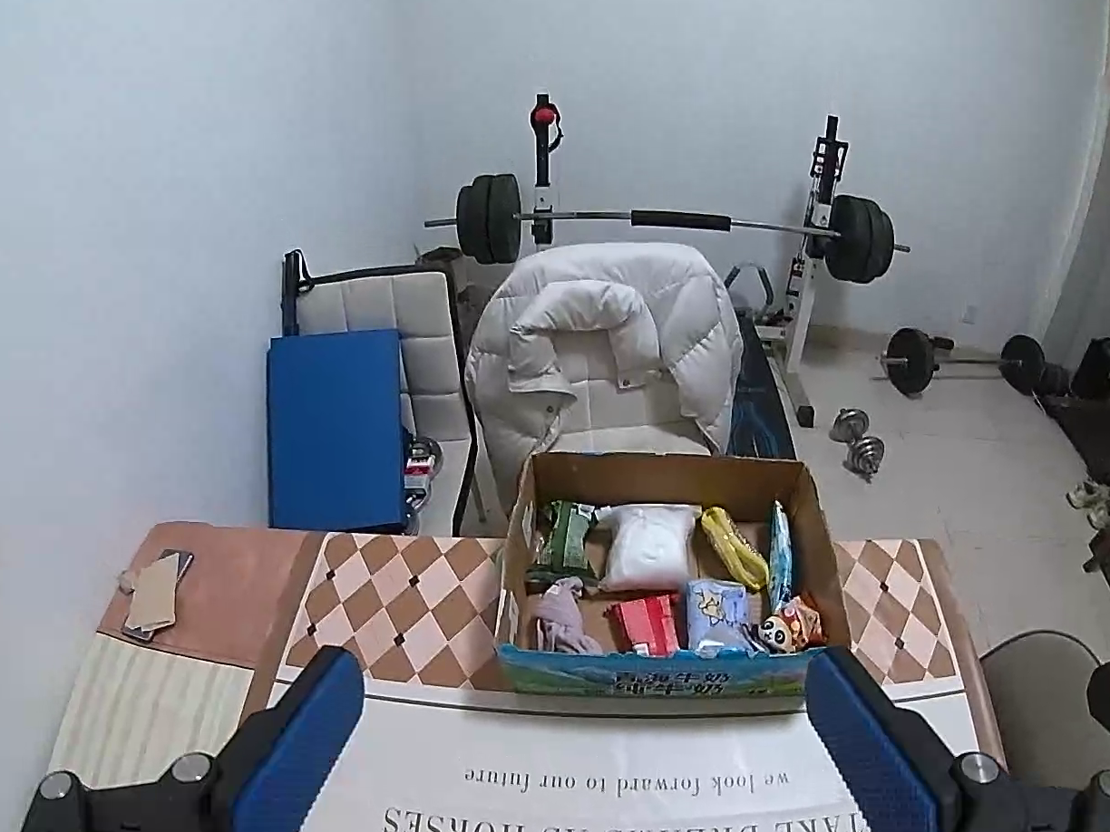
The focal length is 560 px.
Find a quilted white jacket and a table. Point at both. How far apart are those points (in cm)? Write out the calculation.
Quilted white jacket: pixel (604, 344), depth ≈ 116.0 cm
Table: pixel (395, 598), depth ≈ 64.4 cm
Gap in the image plane ≈ 52.6 cm
Depth gap = 116.0 − 64.4 = 51.6 cm
Total distance = √(gap in the image plane² + depth gap²) = √(52.6² + 51.6²) = 73.7 cm
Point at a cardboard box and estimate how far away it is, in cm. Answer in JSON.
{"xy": [667, 680], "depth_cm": 51.0}
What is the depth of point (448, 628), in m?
0.62
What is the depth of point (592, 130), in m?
1.71
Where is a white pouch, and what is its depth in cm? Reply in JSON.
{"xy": [649, 548], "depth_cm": 61.5}
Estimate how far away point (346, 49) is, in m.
1.05
